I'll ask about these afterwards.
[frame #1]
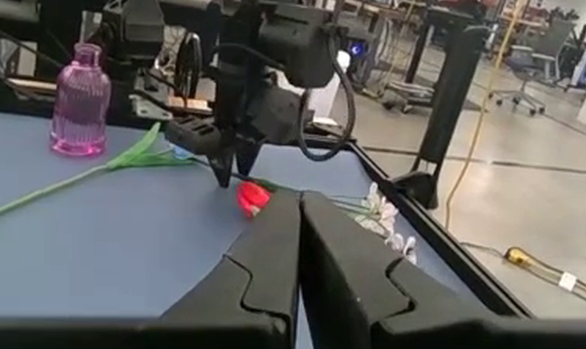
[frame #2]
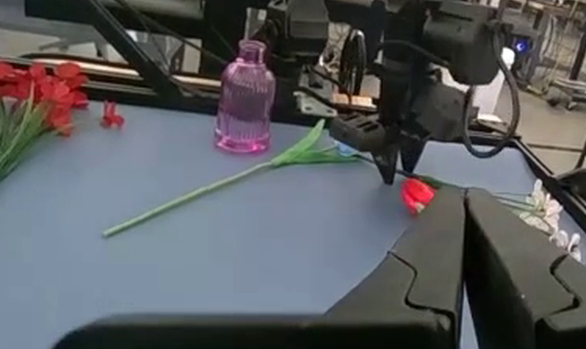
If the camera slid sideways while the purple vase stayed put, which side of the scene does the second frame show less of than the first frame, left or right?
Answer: right
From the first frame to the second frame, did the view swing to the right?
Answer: no
